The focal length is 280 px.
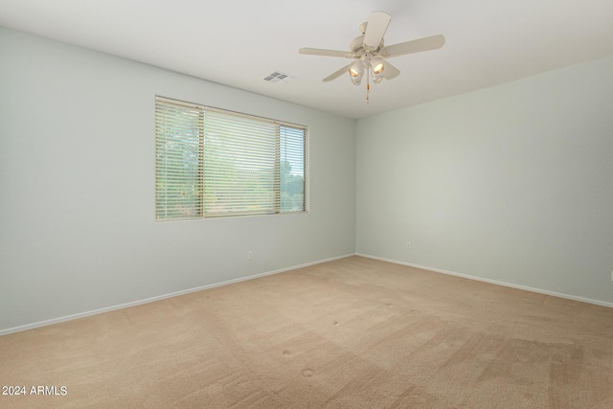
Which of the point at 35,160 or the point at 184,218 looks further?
the point at 184,218

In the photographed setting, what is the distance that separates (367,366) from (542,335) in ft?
5.67

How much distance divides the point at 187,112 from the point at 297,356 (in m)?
3.20

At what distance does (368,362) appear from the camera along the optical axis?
6.84 ft

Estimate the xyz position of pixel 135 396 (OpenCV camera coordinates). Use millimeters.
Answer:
(-1084, 1214, 1748)

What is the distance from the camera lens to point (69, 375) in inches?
76.7

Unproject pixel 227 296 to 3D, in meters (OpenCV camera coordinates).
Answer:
(-1.00, 1.16, 3.49)

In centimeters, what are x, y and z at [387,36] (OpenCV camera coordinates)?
(79, -164, 269)

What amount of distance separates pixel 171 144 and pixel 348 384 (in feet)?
10.7

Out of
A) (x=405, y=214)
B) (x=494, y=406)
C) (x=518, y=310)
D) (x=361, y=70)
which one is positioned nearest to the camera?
(x=494, y=406)

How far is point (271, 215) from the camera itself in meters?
4.52

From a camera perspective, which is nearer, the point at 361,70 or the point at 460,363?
the point at 460,363

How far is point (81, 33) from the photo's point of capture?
104 inches

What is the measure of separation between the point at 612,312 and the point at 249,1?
15.5 ft

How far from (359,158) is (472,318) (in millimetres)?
3673

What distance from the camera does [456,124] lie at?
437 cm

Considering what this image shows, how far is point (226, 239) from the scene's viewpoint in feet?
13.1

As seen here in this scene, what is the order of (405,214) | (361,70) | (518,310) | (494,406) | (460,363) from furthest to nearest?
(405,214) > (518,310) > (361,70) > (460,363) > (494,406)

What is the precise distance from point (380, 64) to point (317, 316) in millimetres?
2483

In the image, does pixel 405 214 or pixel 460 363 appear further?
pixel 405 214

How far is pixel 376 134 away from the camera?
5449 millimetres

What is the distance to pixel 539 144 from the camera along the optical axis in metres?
3.59

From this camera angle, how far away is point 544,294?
11.6ft
